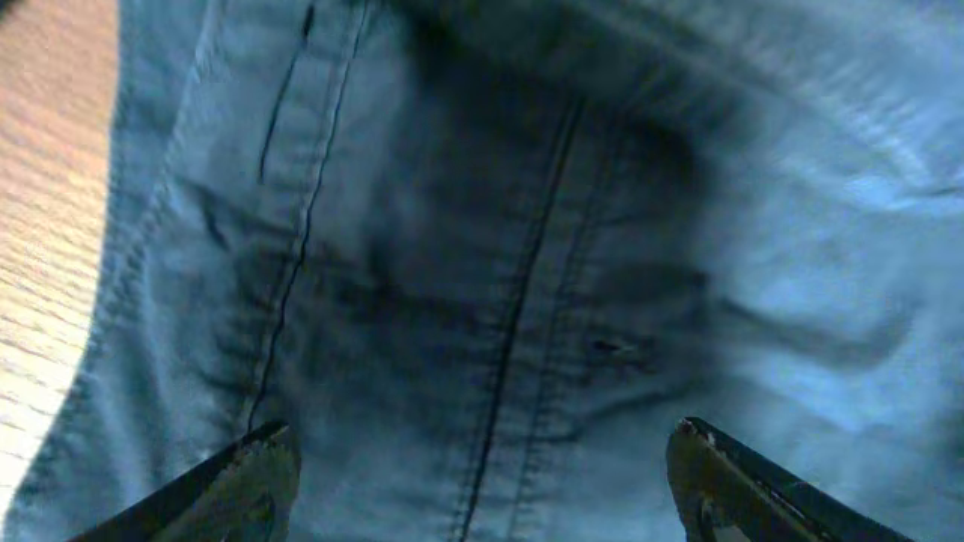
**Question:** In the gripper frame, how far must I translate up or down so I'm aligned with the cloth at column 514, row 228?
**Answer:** Estimate: 0.021 m up.

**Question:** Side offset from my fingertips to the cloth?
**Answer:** I'd say 0.009 m to the right.

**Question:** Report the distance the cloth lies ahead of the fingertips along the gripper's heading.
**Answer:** About 0.062 m along the axis.

